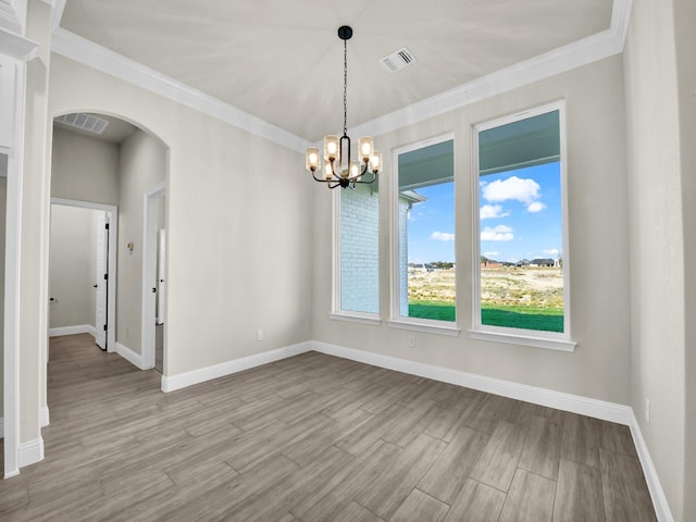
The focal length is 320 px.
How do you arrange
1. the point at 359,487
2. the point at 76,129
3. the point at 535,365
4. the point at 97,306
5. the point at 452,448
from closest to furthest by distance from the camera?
the point at 359,487 → the point at 452,448 → the point at 535,365 → the point at 76,129 → the point at 97,306

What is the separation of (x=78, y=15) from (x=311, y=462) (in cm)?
368

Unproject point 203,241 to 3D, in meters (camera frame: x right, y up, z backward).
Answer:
(-1.63, 0.22, -3.61)

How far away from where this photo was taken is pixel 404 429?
2527 millimetres

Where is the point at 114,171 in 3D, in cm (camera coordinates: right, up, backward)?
(-363, 140, -495)

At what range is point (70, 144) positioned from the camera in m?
4.57

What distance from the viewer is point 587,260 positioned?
8.99ft

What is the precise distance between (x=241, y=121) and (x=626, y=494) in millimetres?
4745

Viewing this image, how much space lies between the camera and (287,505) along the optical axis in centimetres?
170

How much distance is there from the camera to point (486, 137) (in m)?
3.48

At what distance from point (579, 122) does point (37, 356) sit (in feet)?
15.0

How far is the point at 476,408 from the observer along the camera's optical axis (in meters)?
2.88

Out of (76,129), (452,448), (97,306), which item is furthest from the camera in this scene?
(97,306)

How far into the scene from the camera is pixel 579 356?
9.03 feet

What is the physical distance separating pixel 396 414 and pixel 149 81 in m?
3.97

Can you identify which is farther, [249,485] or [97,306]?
[97,306]

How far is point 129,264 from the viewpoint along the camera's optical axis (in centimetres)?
450

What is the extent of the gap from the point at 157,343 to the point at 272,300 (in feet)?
8.54

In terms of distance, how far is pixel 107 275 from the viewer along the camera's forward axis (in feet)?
16.2

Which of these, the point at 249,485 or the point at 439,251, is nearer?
the point at 249,485

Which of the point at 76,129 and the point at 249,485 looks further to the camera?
the point at 76,129

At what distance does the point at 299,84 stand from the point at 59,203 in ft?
12.5

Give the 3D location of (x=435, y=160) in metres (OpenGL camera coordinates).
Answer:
(1.06, 1.22, -3.87)
